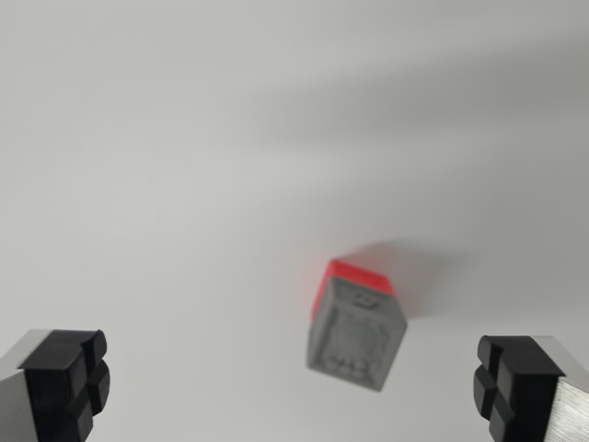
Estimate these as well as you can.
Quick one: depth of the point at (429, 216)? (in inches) 15.9
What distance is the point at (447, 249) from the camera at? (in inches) 16.1
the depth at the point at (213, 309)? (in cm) 42.7
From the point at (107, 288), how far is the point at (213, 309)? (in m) 0.098
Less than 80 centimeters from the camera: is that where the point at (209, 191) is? Yep.
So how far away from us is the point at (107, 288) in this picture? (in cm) 42.6
